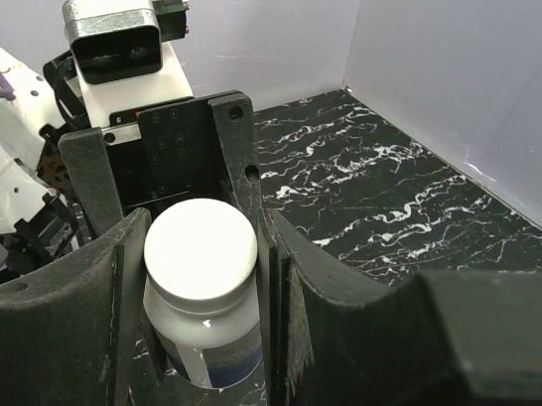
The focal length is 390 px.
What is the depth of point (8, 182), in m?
0.438
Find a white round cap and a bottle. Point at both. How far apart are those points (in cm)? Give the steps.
White round cap: pixel (201, 244), depth ≈ 13.2 cm
Bottle: pixel (201, 306), depth ≈ 12.5 cm
Gap in the image plane ≈ 1.8 cm
Depth gap = 13.2 − 12.5 = 0.7 cm
Distance = √(gap in the image plane² + depth gap²) = √(1.8² + 0.7²) = 1.9 cm
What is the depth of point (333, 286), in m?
0.071
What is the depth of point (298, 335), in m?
0.079
